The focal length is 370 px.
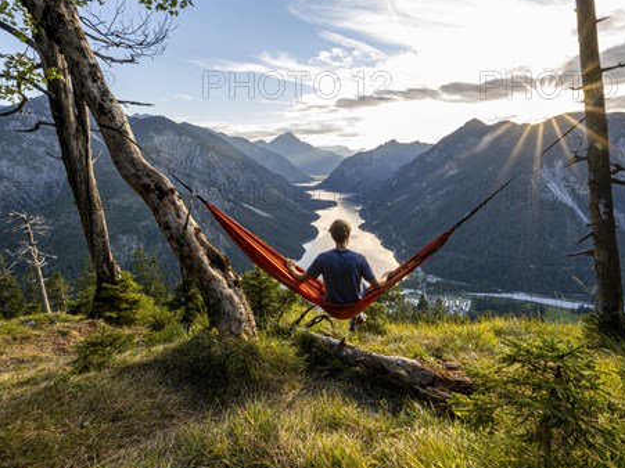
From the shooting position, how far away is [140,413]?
3249mm

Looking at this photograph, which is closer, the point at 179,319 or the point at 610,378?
the point at 610,378

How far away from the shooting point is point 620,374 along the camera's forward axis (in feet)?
6.92

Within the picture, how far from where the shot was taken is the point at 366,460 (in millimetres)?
2250

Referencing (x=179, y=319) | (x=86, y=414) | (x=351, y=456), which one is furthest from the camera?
(x=179, y=319)

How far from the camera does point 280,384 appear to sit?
381 centimetres

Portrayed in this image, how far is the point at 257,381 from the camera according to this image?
3.76 m

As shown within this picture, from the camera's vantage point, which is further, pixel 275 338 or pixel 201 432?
pixel 275 338

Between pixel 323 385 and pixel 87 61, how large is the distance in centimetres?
464

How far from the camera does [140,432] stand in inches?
119

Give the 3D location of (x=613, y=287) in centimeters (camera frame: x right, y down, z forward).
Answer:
(466, 83, 545)

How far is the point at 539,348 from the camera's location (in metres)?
1.69

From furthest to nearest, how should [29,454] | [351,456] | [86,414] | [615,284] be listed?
[615,284]
[86,414]
[29,454]
[351,456]

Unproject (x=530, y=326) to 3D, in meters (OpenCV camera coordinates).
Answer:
(3.60, 1.52, 5.90)

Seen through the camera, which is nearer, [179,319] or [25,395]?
[25,395]

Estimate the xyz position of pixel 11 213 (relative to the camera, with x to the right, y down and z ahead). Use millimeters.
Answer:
(-14548, -968, 19237)

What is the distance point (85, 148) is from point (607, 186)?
965cm

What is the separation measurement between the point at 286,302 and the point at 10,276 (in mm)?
35648

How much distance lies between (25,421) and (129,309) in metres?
4.81

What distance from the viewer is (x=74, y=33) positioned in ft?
15.2

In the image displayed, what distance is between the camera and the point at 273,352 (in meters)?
4.12

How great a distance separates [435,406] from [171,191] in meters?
3.76

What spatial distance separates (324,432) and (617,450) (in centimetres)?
175
